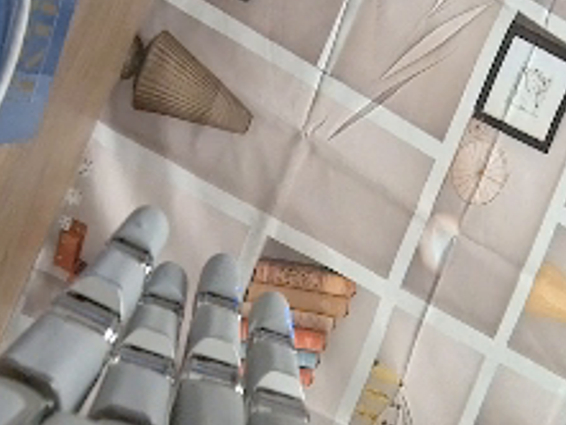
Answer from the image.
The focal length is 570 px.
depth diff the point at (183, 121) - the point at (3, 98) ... 28.8 centimeters
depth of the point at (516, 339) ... 63.1 centimeters
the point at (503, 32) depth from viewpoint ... 66.1 centimeters
